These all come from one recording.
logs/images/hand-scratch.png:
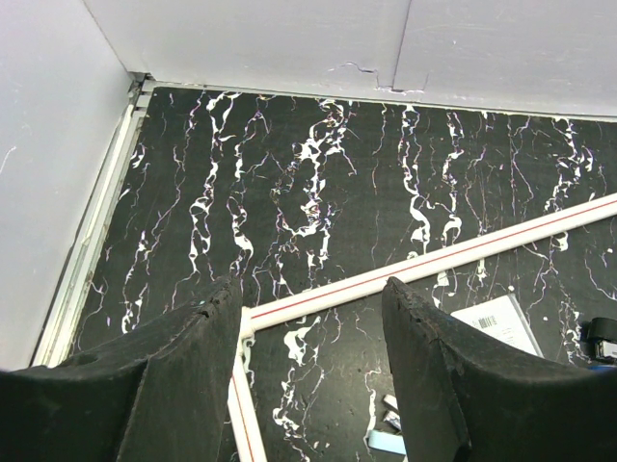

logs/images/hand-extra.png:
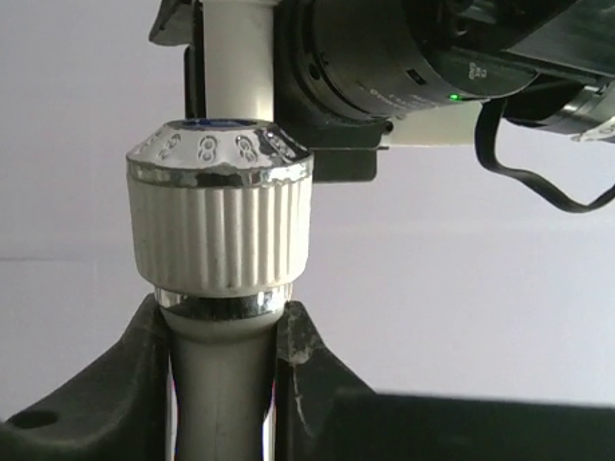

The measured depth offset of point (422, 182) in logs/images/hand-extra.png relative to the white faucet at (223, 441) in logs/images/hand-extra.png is 64.7cm.
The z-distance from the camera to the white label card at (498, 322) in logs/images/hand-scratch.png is 46.0cm.
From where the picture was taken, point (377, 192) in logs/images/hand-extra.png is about 74.8cm away.
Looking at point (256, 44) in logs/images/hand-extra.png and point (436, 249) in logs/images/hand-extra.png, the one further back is point (436, 249) in logs/images/hand-extra.png.
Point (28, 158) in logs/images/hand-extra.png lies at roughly 67.0cm from the camera.
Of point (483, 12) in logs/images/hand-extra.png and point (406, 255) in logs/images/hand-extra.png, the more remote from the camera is point (406, 255) in logs/images/hand-extra.png.
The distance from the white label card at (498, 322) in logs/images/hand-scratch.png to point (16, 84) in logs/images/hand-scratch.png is 58.5cm.
